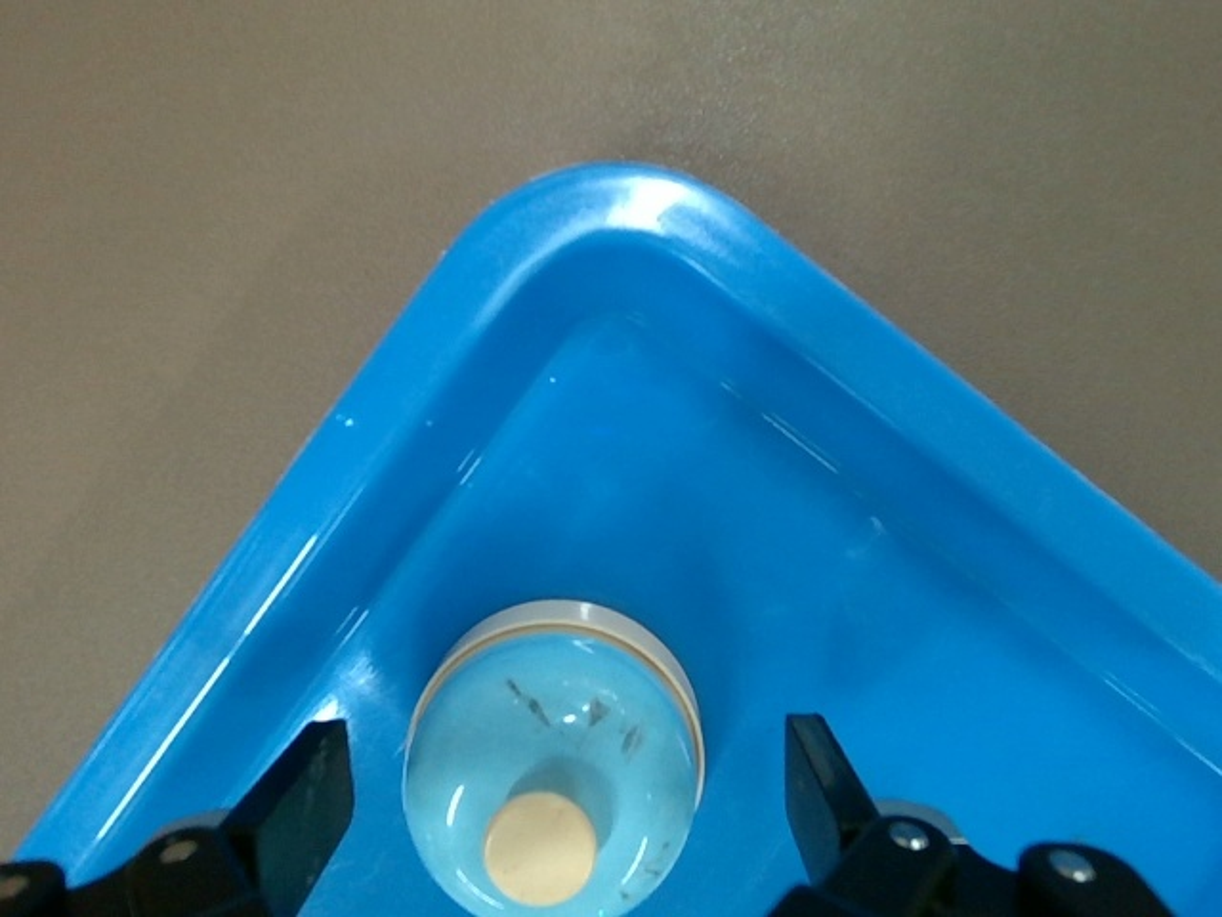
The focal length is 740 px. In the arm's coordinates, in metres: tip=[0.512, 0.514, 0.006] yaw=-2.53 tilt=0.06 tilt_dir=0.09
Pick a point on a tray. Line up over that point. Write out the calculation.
Tray: at (631, 409)
Going straight down, the gripper lands at: (566, 730)
Offset right in the image ≈ 0.015 m
Offset up in the image ≈ 0.070 m
Image right, in the arm's axes = (cos(yaw), sin(yaw)) = (cos(-2.53), sin(-2.53)) = (-0.819, -0.574)
Image up, in the arm's axes = (-sin(yaw), cos(yaw)) = (0.574, -0.819)
Move = offset right × image right + offset up × image up = 0.015 × (-0.819, -0.574) + 0.070 × (0.574, -0.819) = (0.028, -0.066) m
Goal = tip + move = (0.512, 0.514) + (0.028, -0.066) = (0.540, 0.448) m
Distance to move = √(0.028² + (-0.066)²) = 0.072 m
Lined up to begin with (within 0.02 m)? 0.072 ≥ 0.02, so no
